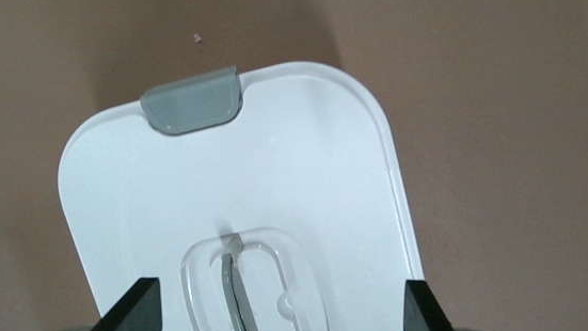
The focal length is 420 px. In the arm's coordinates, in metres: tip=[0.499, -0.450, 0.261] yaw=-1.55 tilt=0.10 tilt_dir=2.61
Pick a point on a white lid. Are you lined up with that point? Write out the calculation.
White lid: pixel (301, 170)
Going straight down, the gripper lands at: (301, 211)
Gap right in the image ≈ 0.001 m
Gap up in the image ≈ 0.028 m
Image right, in the arm's axes = (cos(yaw), sin(yaw)) = (cos(-1.55), sin(-1.55)) = (0.021, -1.000)
Image up, in the arm's axes = (-sin(yaw), cos(yaw)) = (1.000, 0.021)
Move = gap right · image right + gap up · image up = 0.001 · (0.021, -1.000) + 0.028 · (1.000, 0.021) = (0.028, 0.000) m
Goal = tip + move = (0.499, -0.450) + (0.028, 0.000) = (0.527, -0.450) m
Length of the move = √(0.028² + 0.000²) = 0.028 m
Lined up (within 0.02 m)? 0.028 ≥ 0.02, so no
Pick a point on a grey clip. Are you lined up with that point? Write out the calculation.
Grey clip: pixel (204, 100)
Going straight down, the gripper lands at: (301, 211)
Gap right in the image ≈ -0.057 m
Gap up in the image ≈ 0.074 m
Image right, in the arm's axes = (cos(yaw), sin(yaw)) = (cos(-1.55), sin(-1.55)) = (0.021, -1.000)
Image up, in the arm's axes = (-sin(yaw), cos(yaw)) = (1.000, 0.021)
Move = gap right · image right + gap up · image up = -0.057 · (0.021, -1.000) + 0.074 · (1.000, 0.021) = (0.073, 0.059) m
Goal = tip + move = (0.499, -0.450) + (0.073, 0.059) = (0.572, -0.391) m
Length of the move = √(0.073² + 0.059²) = 0.094 m
Lined up (within 0.02 m)? 0.094 ≥ 0.02, so no
